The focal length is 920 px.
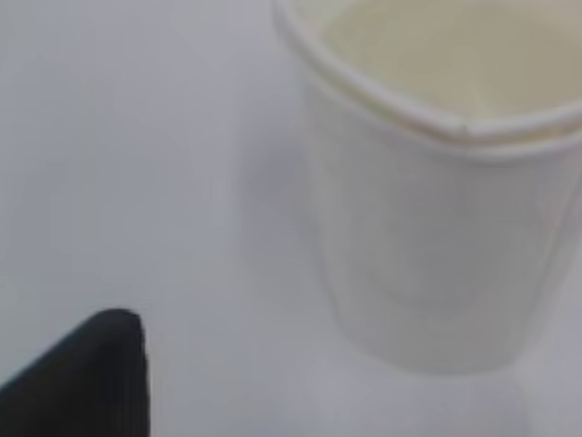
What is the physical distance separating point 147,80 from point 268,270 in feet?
0.25

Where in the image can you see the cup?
(468, 147)

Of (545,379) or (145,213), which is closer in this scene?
(545,379)

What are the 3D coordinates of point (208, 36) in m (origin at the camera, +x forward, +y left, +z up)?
(0.276, 0.025, 0.054)

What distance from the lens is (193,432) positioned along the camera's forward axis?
0.630 ft

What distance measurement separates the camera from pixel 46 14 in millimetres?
285

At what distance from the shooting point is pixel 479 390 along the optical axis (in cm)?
19.4

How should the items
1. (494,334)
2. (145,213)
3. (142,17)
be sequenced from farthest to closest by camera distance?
(142,17)
(145,213)
(494,334)

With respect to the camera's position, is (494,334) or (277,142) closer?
(494,334)

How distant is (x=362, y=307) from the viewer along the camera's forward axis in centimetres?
19.1

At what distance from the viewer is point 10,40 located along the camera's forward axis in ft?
0.91

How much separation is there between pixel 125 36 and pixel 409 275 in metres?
0.14

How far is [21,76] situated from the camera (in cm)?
26.6

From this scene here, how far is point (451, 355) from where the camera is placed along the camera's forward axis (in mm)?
190

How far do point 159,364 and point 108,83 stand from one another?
94 mm

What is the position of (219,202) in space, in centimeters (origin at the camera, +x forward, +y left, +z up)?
(23.2, 1.7, 0.4)

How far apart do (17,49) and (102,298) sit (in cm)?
9.6

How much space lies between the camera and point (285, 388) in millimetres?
197
